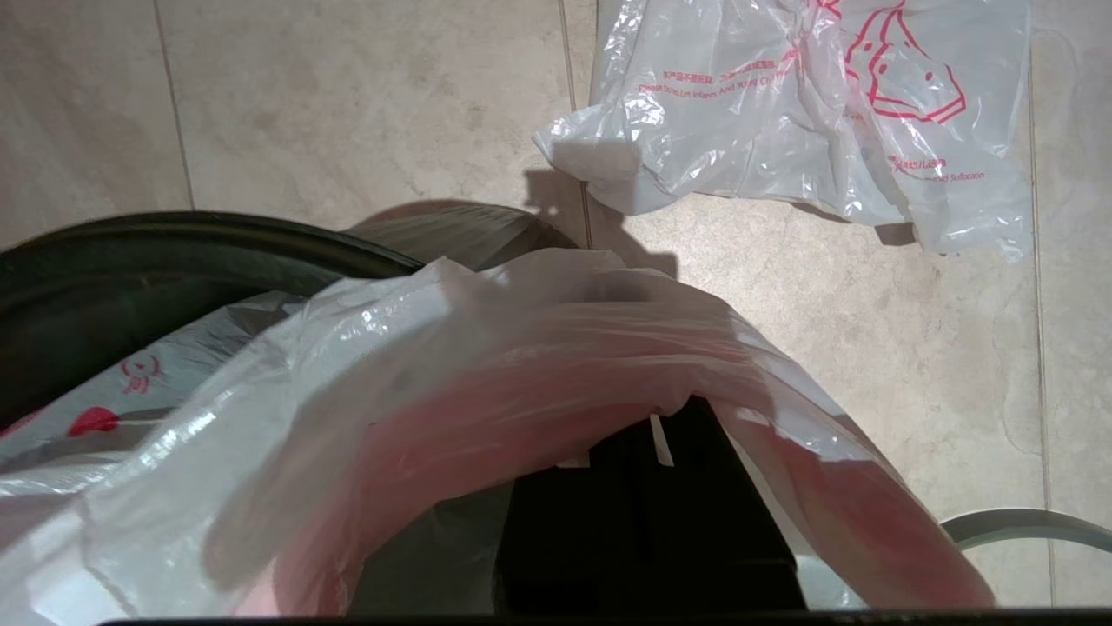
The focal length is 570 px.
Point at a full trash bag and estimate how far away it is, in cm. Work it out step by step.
Pixel: (799, 104)
Opposite edges: (546, 129), (1015, 129)
Span in the image = 1015 − 546 = 469 px
True span ≈ 25.7 cm
Depth = focal length × true span / span in the image = 570 × 25.7 / 469 = 31.2 cm
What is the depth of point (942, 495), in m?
0.396
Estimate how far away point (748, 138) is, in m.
0.309
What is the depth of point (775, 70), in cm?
29.5
